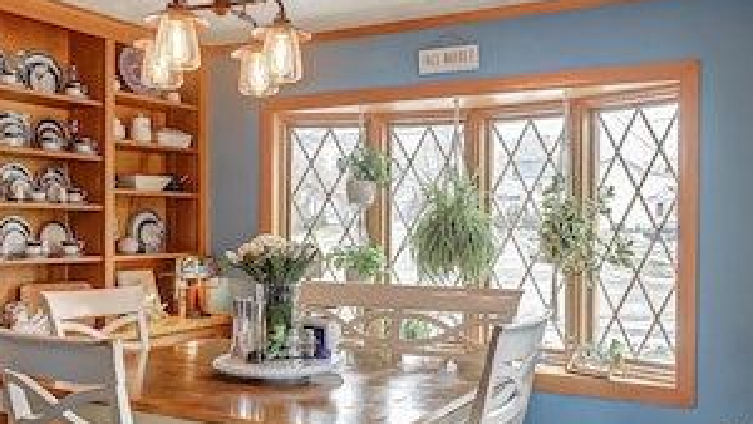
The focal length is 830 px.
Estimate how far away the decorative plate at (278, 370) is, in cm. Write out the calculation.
Opposite edges: (212, 367), (340, 371)
Physical size: about 37.0 cm
Apparent size = sqrt((340 - 212)^2 + (371 - 367)^2) = 128 px
Distance = focal length * physical size / apparent size = 830 * 37.0 / 128 = 239.9 cm
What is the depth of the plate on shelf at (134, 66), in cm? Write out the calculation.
Opposite edges: (122, 46), (142, 94)
Physical size: about 26.6 cm
Apparent size = sqrt((142 - 122)^2 + (94 - 46)^2) = 52 px
Distance = focal length * physical size / apparent size = 830 * 26.6 / 52 = 424.6 cm
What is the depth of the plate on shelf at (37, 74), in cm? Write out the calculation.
Opposite edges: (16, 72), (63, 72)
Physical size: about 21.7 cm
Apparent size = 63 - 16 = 47 px
Distance = focal length * physical size / apparent size = 830 * 21.7 / 47 = 383.2 cm
